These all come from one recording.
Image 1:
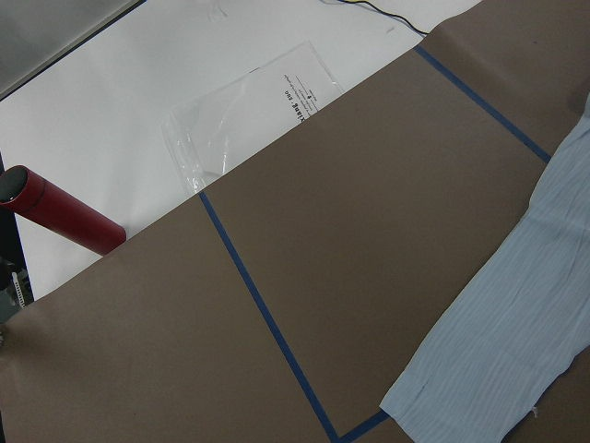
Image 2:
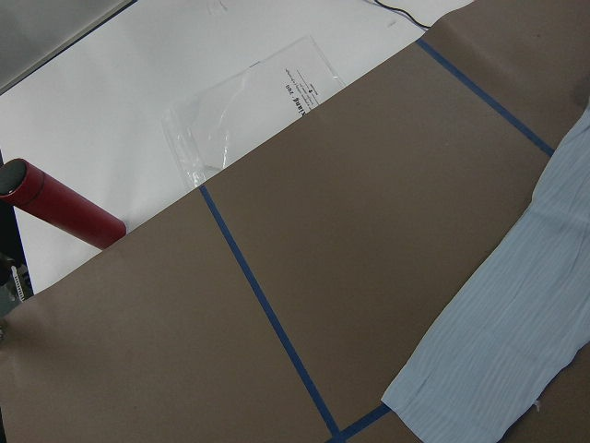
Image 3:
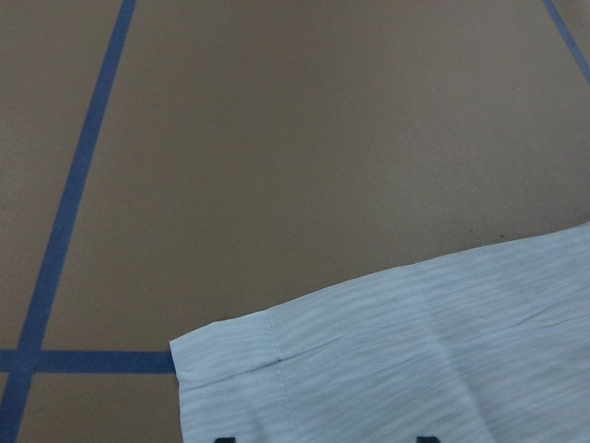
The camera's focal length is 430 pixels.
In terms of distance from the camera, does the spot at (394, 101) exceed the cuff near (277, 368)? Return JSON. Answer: {"value": true}
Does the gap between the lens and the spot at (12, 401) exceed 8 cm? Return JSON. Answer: {"value": true}
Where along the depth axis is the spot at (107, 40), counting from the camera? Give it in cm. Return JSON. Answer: {"value_cm": 30}
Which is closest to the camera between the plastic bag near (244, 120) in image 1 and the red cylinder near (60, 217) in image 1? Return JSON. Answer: {"value": "red cylinder"}
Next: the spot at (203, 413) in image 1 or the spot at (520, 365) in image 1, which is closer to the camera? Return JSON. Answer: {"value": "spot at (520, 365) in image 1"}
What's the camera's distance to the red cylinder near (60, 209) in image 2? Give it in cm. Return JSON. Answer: {"value_cm": 66}
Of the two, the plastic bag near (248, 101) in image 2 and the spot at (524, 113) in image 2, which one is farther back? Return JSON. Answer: {"value": "plastic bag near (248, 101) in image 2"}
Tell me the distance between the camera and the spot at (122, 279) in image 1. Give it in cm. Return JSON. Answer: {"value_cm": 64}
